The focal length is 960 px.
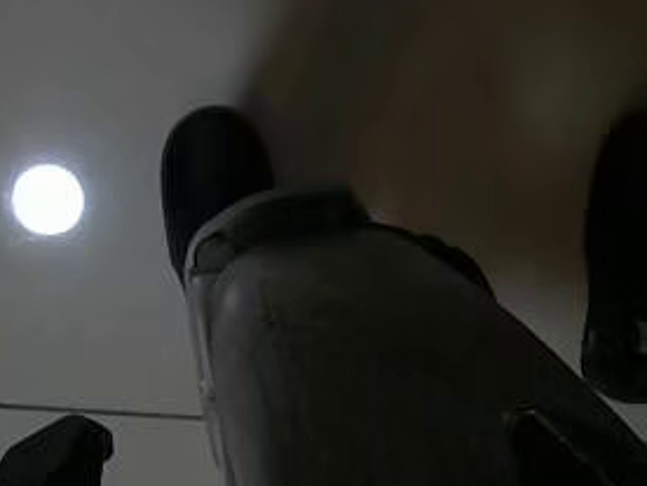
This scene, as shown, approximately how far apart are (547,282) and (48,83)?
1.126 ft

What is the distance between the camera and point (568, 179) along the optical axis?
61.6 cm

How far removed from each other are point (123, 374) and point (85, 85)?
18.7cm

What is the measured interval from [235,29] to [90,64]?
89 mm

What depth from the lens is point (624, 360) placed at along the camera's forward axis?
2.048 feet

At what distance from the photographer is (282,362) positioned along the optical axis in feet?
0.546

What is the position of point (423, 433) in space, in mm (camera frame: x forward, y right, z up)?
(130, 14, -27)

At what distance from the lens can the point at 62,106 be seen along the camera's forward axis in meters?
0.557

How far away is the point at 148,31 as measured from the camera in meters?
0.557

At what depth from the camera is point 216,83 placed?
1.872 feet

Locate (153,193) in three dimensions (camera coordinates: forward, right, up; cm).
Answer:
(58.1, -10.7, 3.1)

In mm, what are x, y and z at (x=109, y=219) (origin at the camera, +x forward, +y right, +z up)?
(579, -135, 15)

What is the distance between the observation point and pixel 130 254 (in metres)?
0.588

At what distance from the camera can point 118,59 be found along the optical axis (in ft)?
1.827

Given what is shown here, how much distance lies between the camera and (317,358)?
16.2 centimetres
